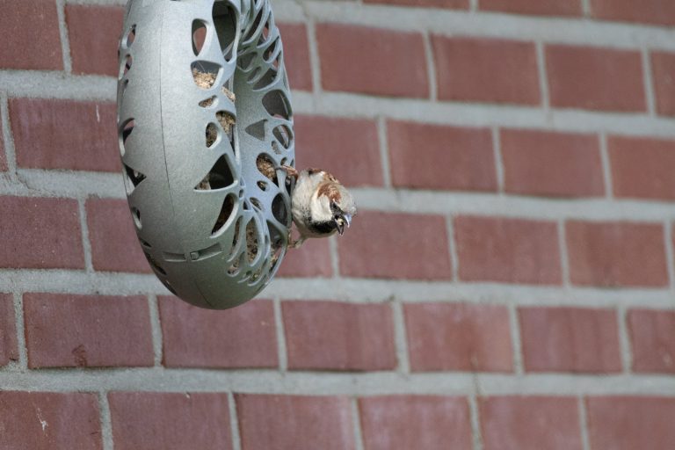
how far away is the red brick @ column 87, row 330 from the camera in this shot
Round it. 3.0 metres
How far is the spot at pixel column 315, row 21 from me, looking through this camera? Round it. 3.3 metres
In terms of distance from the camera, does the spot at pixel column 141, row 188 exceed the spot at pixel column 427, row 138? no
